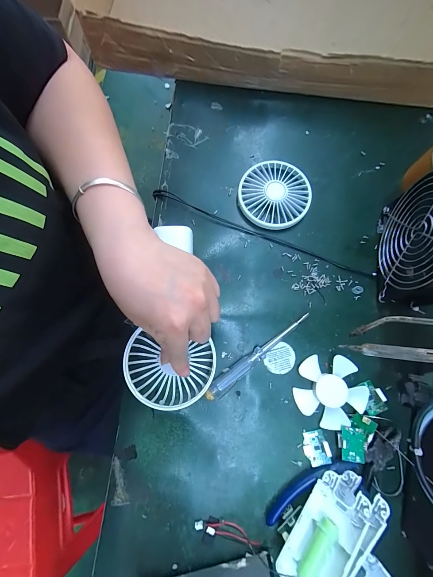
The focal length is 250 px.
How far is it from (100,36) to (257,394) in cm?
47.1

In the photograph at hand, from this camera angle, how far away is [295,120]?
13.78 inches

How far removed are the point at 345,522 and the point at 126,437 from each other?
0.22 meters

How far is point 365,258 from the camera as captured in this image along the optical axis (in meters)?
0.30

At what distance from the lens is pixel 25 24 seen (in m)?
0.21

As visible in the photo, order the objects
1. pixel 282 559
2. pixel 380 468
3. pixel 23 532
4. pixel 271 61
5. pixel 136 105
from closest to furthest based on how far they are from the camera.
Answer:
pixel 282 559, pixel 380 468, pixel 271 61, pixel 23 532, pixel 136 105

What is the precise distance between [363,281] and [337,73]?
252 mm

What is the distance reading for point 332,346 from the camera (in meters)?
0.28

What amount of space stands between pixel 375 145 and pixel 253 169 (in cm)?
16.8

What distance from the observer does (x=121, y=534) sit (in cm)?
24.8

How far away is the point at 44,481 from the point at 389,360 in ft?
2.12

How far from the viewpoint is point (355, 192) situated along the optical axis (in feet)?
1.06

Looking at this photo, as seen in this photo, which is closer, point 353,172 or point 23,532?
point 353,172

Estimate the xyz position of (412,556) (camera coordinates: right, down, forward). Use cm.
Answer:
(18.1, 24.8, 23.5)

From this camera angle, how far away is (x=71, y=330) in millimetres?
241

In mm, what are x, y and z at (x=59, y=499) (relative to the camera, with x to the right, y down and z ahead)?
(-317, 427, 514)

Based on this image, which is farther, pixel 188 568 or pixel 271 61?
pixel 271 61

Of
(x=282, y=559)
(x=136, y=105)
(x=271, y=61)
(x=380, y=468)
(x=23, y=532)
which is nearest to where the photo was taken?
(x=282, y=559)

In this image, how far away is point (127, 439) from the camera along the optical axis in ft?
0.87

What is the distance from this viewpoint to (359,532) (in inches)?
8.46

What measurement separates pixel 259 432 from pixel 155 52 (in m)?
0.47

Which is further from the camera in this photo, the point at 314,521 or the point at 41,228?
the point at 314,521

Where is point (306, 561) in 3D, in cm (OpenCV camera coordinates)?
(7.6, 23.0, 21.5)
